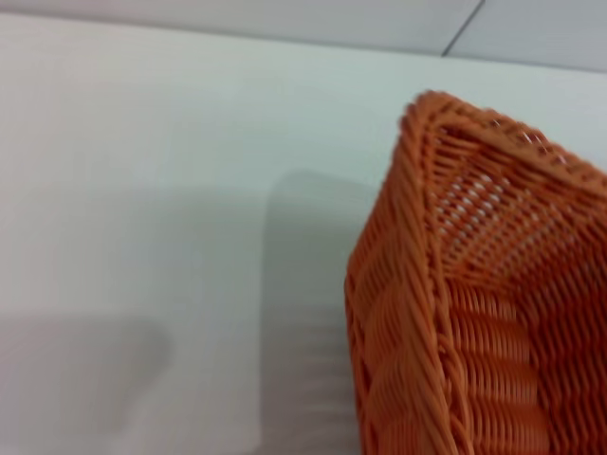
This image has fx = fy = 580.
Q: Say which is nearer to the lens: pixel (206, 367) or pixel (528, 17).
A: Pixel (206, 367)
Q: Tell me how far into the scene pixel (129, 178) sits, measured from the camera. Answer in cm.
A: 34.1 cm
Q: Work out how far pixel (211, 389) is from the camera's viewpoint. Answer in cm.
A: 30.6 cm
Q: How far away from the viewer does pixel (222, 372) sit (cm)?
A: 31.1 cm
